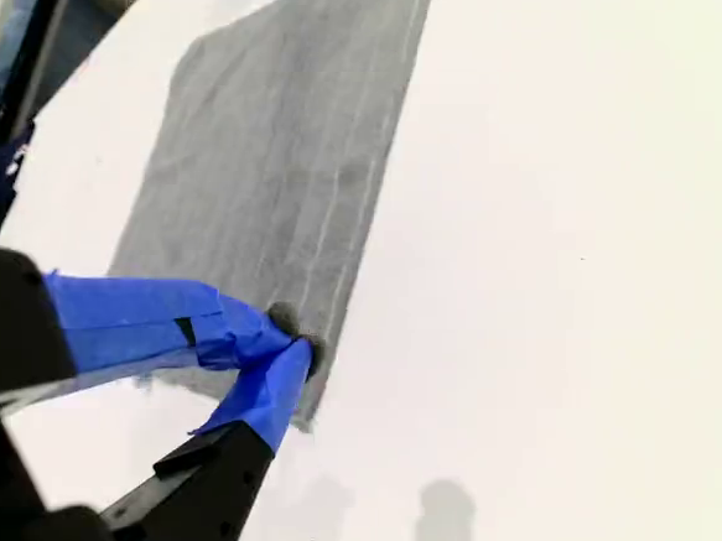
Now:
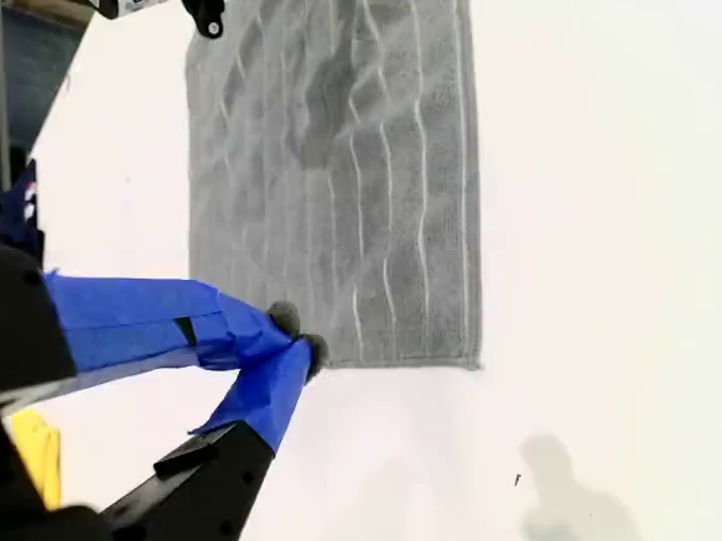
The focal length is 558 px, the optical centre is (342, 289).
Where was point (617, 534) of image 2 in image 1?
out of view
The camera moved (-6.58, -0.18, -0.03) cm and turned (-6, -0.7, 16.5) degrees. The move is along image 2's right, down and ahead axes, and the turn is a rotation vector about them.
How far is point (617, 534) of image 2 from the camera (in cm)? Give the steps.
In image 1: out of view, so can't triangulate
Depth by eye ≈ 21.6 cm
